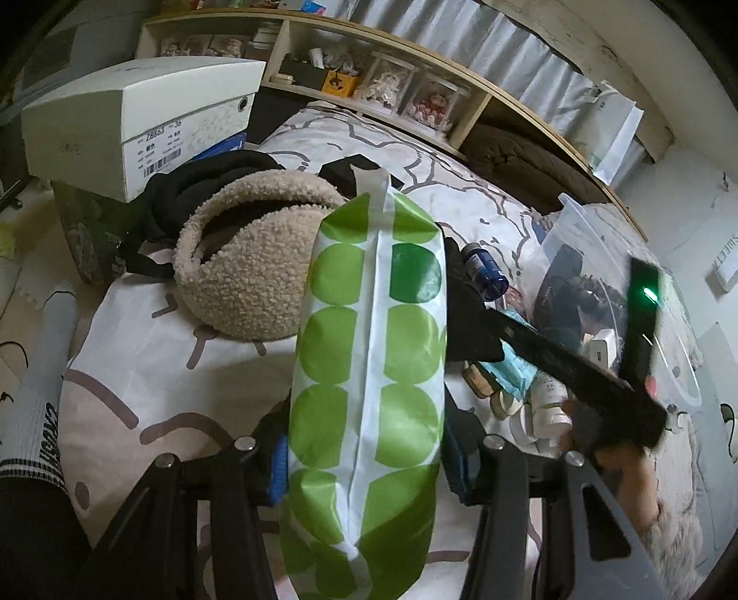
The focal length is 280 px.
<question>what depth is the spot at (411, 171) at
Give it in cm.</question>
<answer>The spot at (411, 171) has a depth from the camera of 55.4 cm.</answer>
<question>Looking at this photo, would you say the spot at (407, 388) is nearer to the camera than the spot at (508, 101)? (Y/N)</question>
<answer>Y</answer>
<question>does the camera sit more than 20 cm from the spot at (218, 170)
(Y/N)</question>
<answer>Y</answer>
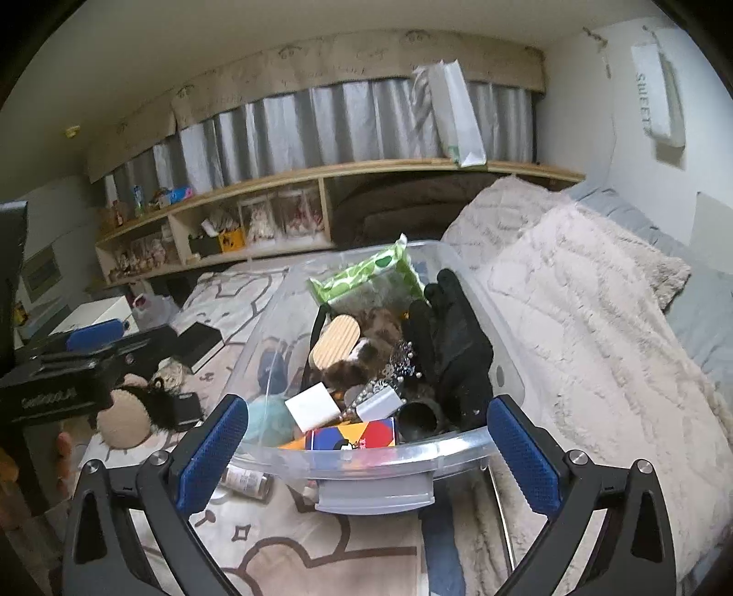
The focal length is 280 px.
<question>what depth is the spot at (280, 223) at
Give it in cm.</question>
<answer>The spot at (280, 223) has a depth from the camera of 107.8 cm.</answer>
<question>Looking at this photo, would you say the spot at (415, 220) is nearer to the camera than the spot at (322, 132)? (Y/N)</question>
<answer>Y</answer>
<question>does the camera sit more than 80 cm from the spot at (329, 366)
(Y/N)</question>
<answer>N</answer>
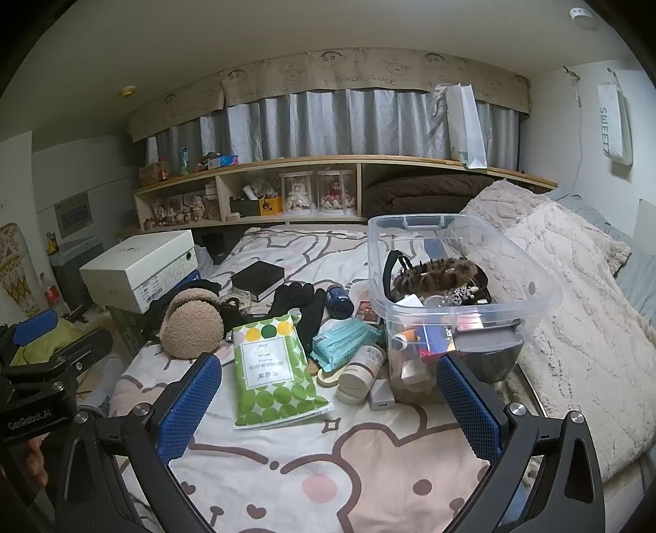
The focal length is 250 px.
<question>what depth is the spot at (197, 210) at
Give it in cm.</question>
<answer>The spot at (197, 210) has a depth from the camera of 126.8 cm.</answer>
<question>Looking at this photo, would you say the spot at (382, 337) is nearer to the camera than the spot at (286, 96)? (Y/N)</question>
<answer>Y</answer>
<question>does the camera sit more than 71 cm from the spot at (217, 145)
(Y/N)</question>
<answer>Y</answer>
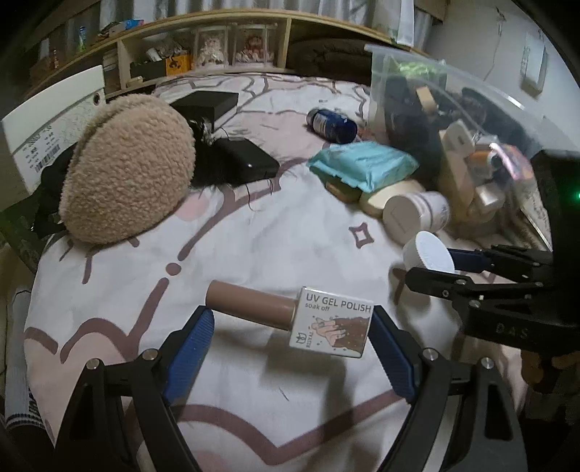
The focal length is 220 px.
<question>what depth is the spot at (333, 320) at
Give it in cm.</question>
<answer>The spot at (333, 320) has a depth from the camera of 10.0 cm.</answer>
<question>Looking at this photo, would you say the spot at (249, 404) is nearer to the camera than the spot at (455, 224)? (Y/N)</question>
<answer>Y</answer>
<question>does the camera sit more than 7 cm from the spot at (249, 255)
(Y/N)</question>
<answer>Y</answer>
